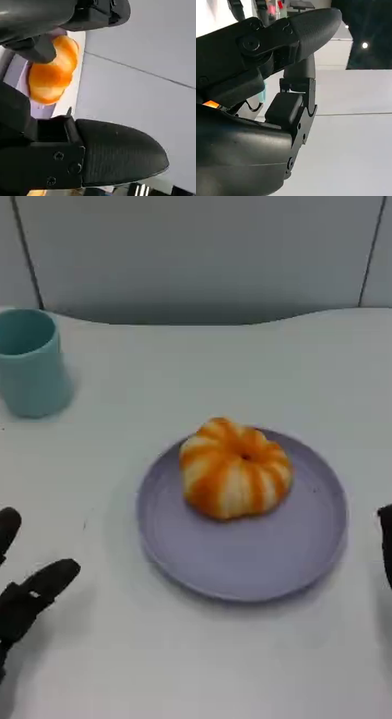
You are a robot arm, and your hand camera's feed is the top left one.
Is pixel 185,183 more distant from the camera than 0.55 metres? Yes.
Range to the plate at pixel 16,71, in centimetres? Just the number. 28.5
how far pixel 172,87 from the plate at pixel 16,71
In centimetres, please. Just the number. 44.3
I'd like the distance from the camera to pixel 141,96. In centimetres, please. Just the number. 68.4
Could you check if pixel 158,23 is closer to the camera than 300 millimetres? No.
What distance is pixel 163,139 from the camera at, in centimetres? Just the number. 73.9
